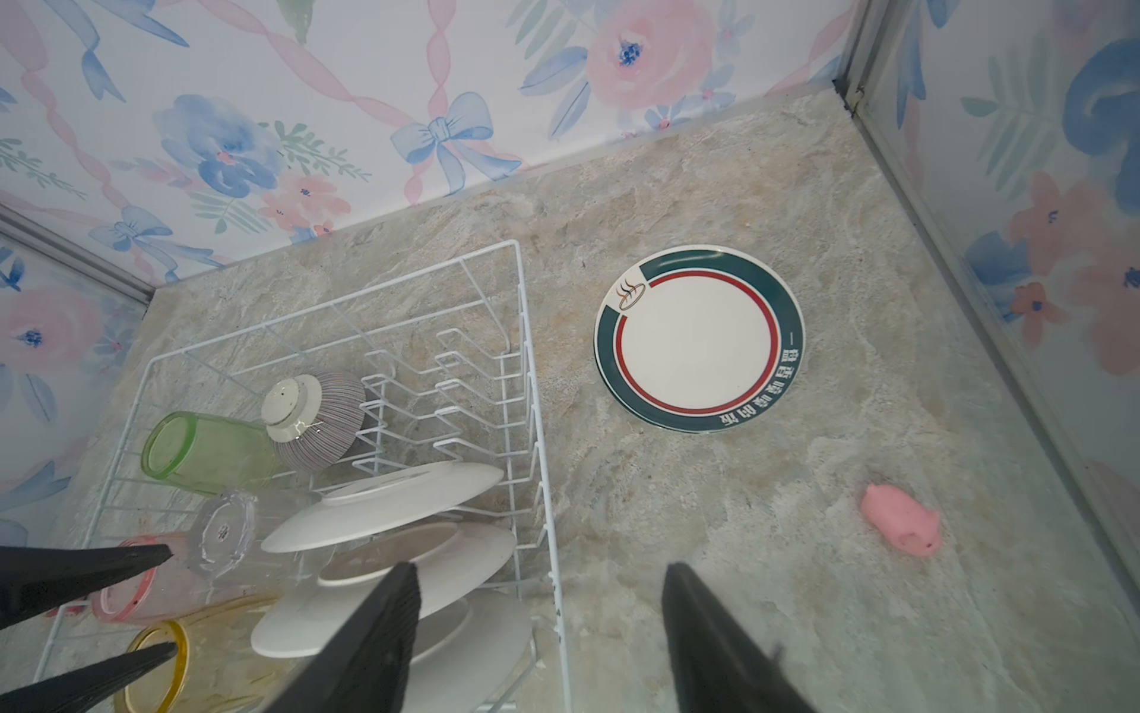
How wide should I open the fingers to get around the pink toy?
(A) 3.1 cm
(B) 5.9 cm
A
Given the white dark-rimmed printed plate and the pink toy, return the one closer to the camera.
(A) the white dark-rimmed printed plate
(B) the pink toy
B
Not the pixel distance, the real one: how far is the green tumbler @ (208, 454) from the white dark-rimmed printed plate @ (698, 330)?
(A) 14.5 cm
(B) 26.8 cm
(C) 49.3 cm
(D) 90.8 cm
C
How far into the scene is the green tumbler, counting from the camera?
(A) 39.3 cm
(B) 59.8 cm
A
